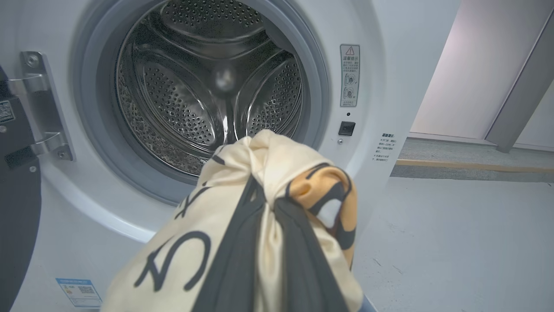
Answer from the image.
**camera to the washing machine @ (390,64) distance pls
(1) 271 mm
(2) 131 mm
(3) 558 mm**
(1) 271 mm

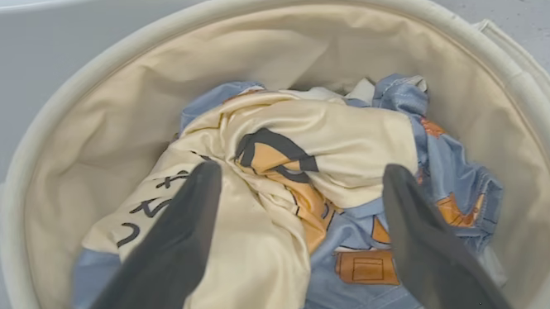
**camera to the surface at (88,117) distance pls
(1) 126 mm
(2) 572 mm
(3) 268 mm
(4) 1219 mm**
(3) 268 mm

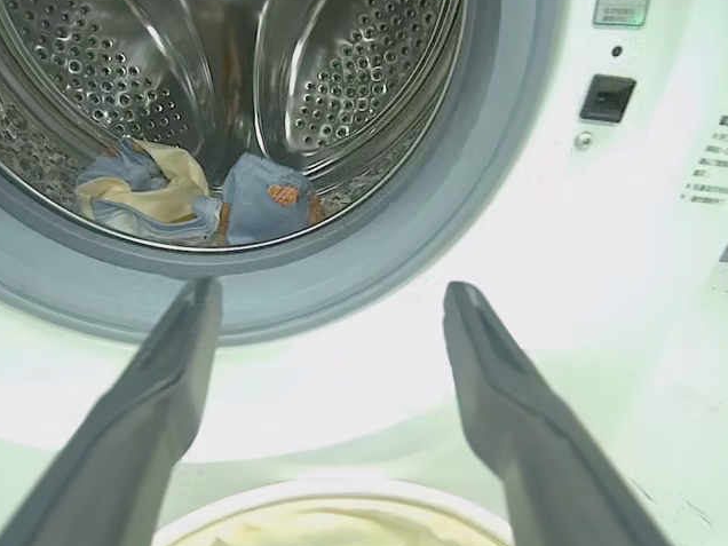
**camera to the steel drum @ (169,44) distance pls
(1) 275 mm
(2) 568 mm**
(2) 568 mm

